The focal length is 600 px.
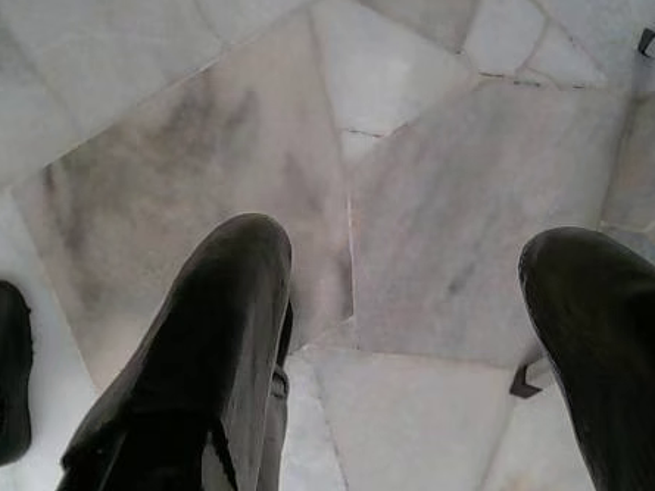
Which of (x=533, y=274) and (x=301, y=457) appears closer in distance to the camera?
(x=533, y=274)

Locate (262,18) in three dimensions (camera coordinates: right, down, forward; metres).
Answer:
(-0.070, -0.244, 0.644)

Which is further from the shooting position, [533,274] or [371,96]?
[371,96]

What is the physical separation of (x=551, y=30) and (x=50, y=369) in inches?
25.93

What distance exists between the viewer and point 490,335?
662 millimetres

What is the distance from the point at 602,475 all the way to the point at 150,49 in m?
0.652

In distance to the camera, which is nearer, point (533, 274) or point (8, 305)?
point (533, 274)

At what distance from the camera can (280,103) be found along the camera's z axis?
0.647 metres

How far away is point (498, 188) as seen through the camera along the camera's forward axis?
0.661 meters

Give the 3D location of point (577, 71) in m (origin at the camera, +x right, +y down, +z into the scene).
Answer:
(0.277, -0.193, 0.663)

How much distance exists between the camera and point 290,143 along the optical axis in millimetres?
648

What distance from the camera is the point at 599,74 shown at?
0.665 m

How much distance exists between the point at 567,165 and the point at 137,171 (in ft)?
1.542

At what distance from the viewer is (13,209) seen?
2.088 feet

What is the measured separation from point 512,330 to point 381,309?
0.485 ft

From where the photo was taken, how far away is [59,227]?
2.094 feet

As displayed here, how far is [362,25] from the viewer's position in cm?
64.9

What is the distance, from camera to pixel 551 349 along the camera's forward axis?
3.54 inches

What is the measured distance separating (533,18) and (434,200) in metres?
0.229

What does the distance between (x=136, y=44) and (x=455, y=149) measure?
36.2cm

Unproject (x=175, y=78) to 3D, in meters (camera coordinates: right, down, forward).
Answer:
(-0.162, -0.179, 0.641)
